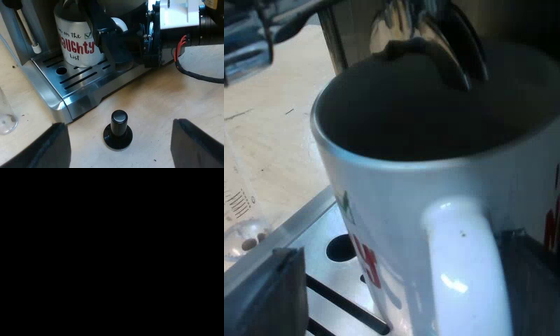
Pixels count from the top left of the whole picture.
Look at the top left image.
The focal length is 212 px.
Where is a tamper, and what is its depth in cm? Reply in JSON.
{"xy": [118, 130], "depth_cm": 32.0}
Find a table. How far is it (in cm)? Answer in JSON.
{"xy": [157, 98], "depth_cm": 41.6}
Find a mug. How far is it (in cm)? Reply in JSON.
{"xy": [78, 42], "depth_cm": 33.6}
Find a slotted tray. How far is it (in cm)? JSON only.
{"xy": [80, 78], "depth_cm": 36.6}
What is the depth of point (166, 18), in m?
0.284
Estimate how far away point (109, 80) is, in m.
0.373
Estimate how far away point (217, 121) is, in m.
0.389
